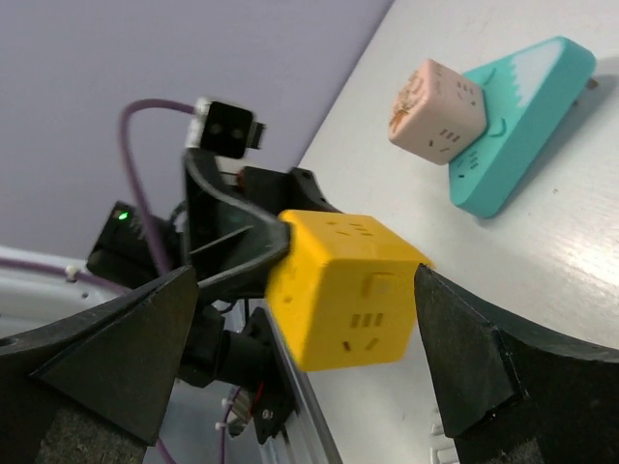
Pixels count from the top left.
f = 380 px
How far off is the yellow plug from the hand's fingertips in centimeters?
2.5cm
